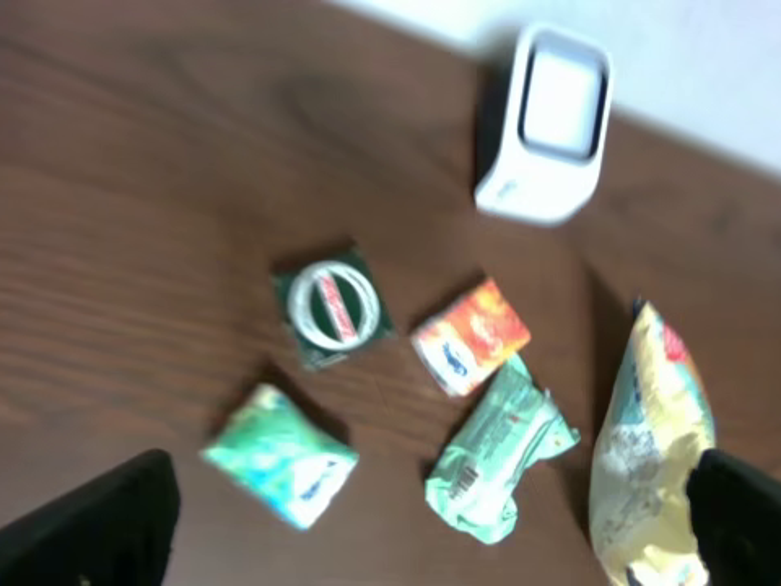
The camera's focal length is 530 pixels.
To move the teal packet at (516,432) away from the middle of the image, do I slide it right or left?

right

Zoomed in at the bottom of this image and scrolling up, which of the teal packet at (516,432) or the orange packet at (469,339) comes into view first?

the teal packet

